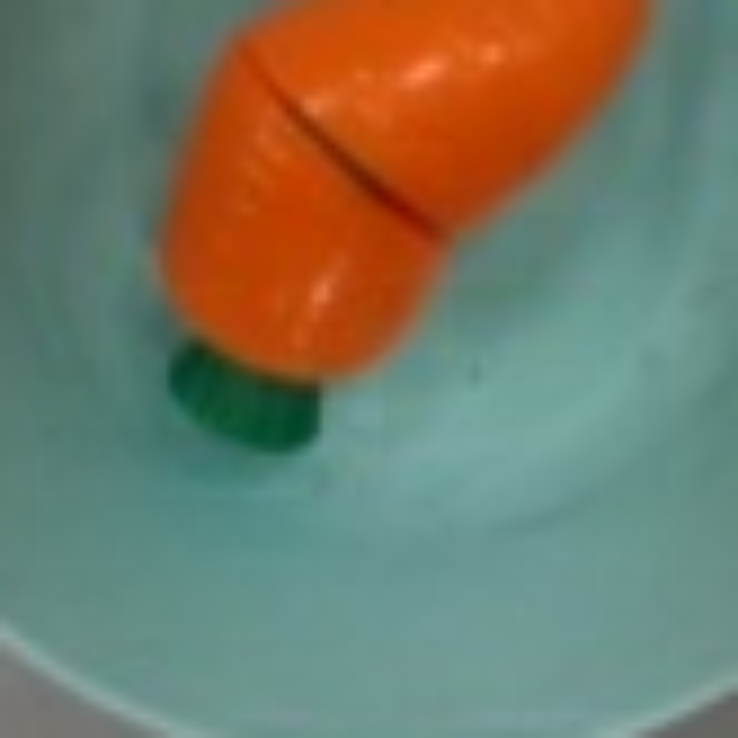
Prompt: Depth check: is the spot at pixel (457, 520) in front of the toy carrot at (386, 164) from the camera's point of view? Write 1 for yes and 0 for no.
Response: 0

Prompt: Depth to the spot at pixel (182, 564), please.
Response: 17.6 cm.

Prompt: Is there a mint-green bowl in this image? Write 1 for yes and 0 for no.
Response: 1

